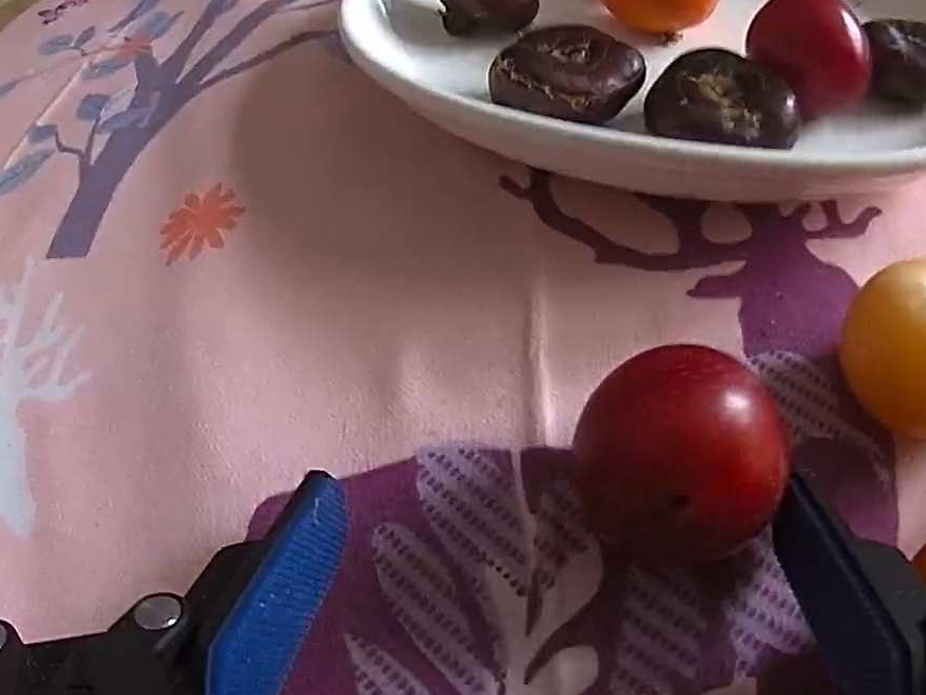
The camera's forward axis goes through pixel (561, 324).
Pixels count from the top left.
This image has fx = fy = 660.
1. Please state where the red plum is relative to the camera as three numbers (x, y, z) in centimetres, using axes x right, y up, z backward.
(1.9, -2.1, -9.6)
